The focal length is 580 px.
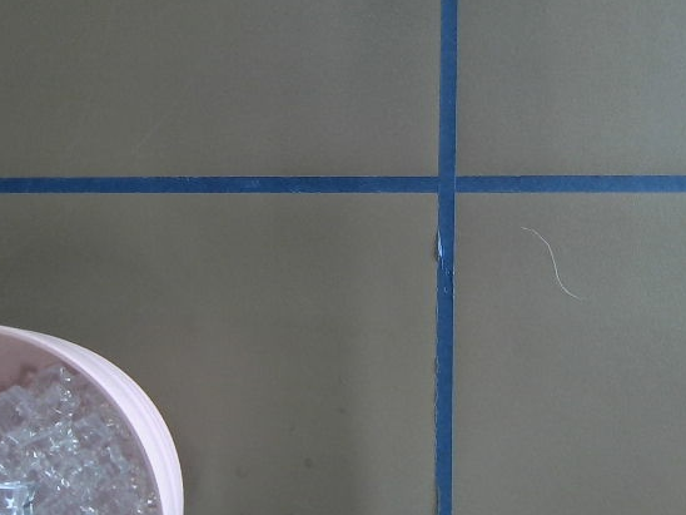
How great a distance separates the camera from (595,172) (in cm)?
34.6

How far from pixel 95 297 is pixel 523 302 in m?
0.269

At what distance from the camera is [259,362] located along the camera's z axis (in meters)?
0.364

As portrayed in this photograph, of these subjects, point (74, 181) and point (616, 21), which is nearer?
point (616, 21)

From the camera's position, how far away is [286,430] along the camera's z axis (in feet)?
1.183

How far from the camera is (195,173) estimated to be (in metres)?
0.371

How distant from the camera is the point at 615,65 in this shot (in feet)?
1.138

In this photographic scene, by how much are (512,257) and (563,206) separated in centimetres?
4.4

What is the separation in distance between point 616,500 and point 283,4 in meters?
0.367

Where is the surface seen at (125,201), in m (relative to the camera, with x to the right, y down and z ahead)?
(-0.139, -0.036, 0.376)

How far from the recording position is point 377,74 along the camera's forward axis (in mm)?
361

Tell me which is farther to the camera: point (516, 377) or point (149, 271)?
point (149, 271)

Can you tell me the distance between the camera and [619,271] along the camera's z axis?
0.343 metres

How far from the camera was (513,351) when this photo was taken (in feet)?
1.142

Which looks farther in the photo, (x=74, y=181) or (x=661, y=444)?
(x=74, y=181)

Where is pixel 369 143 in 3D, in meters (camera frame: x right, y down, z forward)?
(0.017, -0.071, 0.361)

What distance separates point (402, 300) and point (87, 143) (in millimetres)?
226

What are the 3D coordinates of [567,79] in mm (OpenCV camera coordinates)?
(137, -108, 349)

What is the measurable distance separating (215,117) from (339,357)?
17.1cm

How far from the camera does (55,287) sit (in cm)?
37.8

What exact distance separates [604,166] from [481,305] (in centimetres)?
11.2
